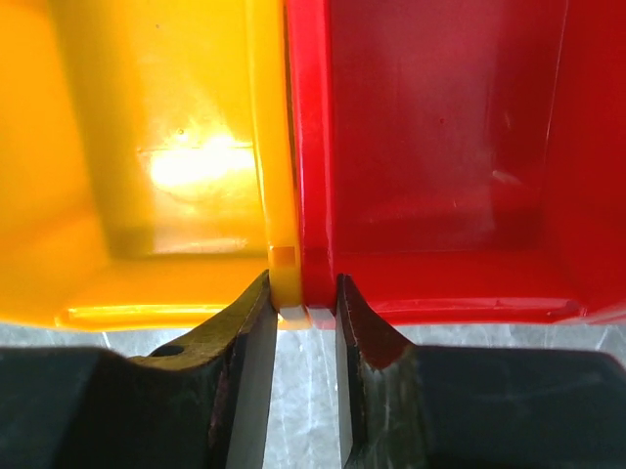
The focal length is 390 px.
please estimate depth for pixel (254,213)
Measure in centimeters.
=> 18.8 centimeters
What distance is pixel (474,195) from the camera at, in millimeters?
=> 180 millimeters
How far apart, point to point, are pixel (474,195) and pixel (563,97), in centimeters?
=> 5.4 centimeters
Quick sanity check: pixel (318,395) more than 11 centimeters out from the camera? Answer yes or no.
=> Yes
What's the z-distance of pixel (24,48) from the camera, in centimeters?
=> 15.4 centimeters
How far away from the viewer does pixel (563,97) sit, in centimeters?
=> 16.1 centimeters
